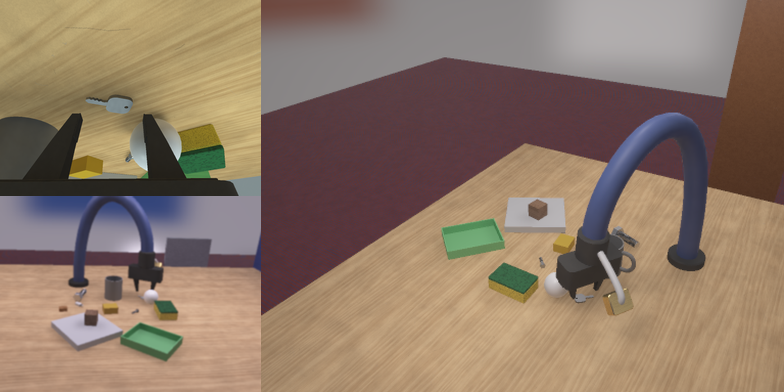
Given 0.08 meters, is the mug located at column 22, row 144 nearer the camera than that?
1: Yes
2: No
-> 2
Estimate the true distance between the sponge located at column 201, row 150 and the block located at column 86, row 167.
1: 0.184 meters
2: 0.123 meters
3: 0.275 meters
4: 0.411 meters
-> 1
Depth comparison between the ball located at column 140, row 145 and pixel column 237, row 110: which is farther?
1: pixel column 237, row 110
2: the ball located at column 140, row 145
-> 1
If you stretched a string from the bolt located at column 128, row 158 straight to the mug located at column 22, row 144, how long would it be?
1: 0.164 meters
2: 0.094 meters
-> 1
